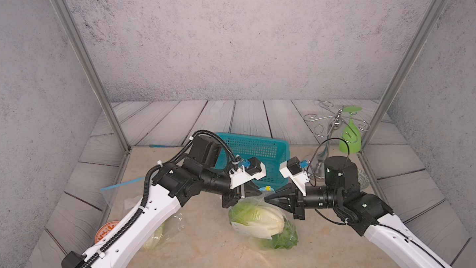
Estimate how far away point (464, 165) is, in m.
0.727
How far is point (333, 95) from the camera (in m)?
1.066
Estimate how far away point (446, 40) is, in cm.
78.2
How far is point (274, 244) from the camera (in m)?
0.749
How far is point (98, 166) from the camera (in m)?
1.033
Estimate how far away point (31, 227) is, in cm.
68.0
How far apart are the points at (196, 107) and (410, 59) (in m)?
0.844
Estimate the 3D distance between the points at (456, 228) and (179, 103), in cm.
107.8
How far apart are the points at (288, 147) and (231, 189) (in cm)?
56.6
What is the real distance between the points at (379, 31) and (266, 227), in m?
0.783
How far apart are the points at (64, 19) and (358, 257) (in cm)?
126.9
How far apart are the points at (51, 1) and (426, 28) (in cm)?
120.9
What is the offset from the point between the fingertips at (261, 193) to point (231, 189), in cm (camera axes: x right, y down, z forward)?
-8.0, -1.6, -6.3
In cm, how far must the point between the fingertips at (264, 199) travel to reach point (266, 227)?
10.8
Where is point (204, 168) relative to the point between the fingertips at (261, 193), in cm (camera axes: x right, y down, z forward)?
-13.8, -6.6, -11.9
